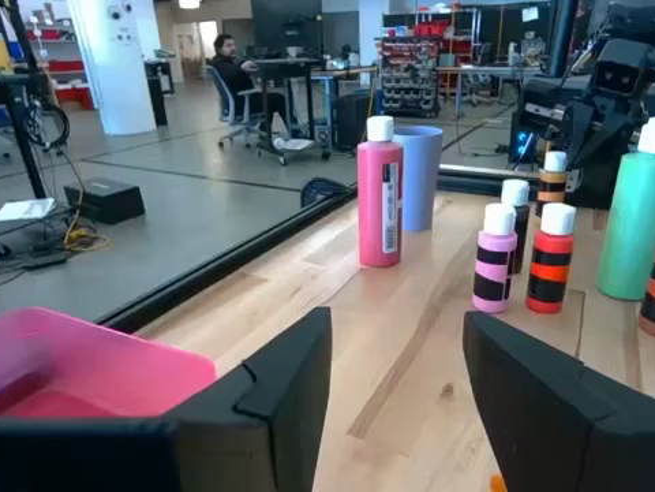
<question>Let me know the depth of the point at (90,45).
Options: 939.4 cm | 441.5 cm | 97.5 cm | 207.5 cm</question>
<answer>441.5 cm</answer>
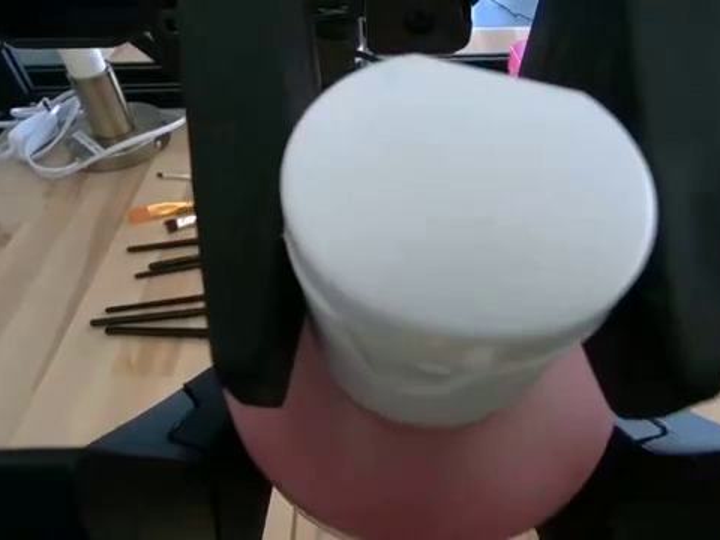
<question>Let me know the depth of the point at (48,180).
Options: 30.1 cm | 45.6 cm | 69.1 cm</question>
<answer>45.6 cm</answer>
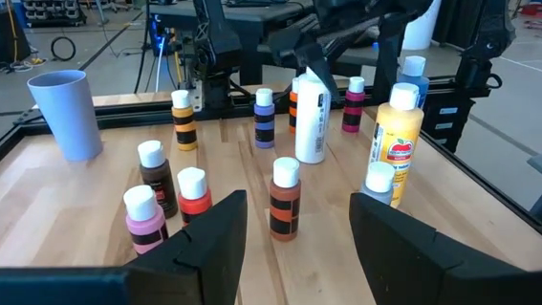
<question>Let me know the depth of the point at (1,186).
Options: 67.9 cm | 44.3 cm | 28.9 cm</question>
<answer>44.3 cm</answer>
